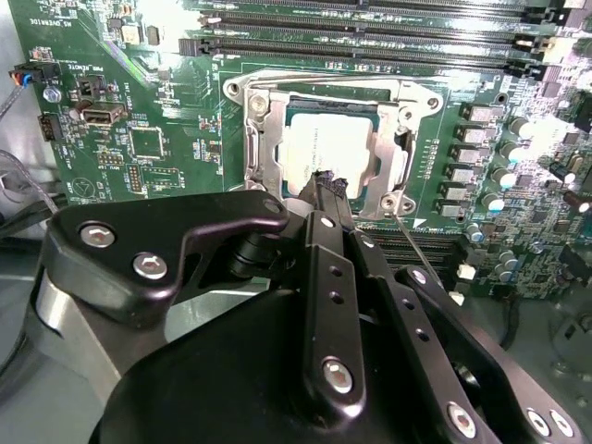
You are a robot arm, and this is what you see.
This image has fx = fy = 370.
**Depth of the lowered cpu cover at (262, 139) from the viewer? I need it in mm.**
About 178 mm.

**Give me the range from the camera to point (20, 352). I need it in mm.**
Looks like 179 mm.

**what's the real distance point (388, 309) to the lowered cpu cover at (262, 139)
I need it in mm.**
About 114 mm, straight-line.

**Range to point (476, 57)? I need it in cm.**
That's 15.9 cm.

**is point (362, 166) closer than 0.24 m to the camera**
Yep

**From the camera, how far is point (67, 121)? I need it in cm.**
It's roughly 18.1 cm from the lens.

